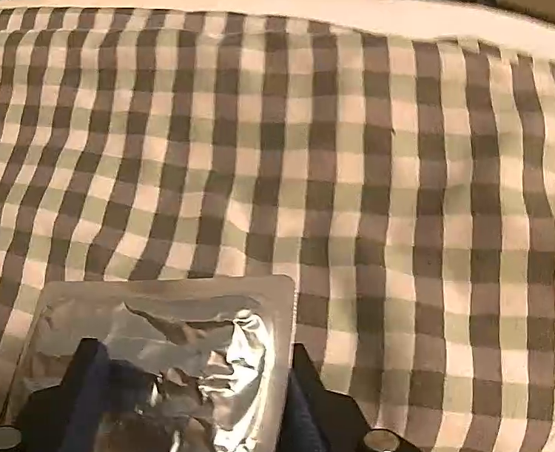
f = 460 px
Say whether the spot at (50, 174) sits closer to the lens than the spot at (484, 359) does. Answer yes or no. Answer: no
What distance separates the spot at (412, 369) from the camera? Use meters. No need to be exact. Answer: 0.12 m
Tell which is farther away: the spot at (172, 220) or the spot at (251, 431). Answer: the spot at (172, 220)
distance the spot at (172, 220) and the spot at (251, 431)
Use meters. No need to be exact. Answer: 0.07 m
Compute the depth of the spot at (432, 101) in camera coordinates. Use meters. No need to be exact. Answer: 0.14 m
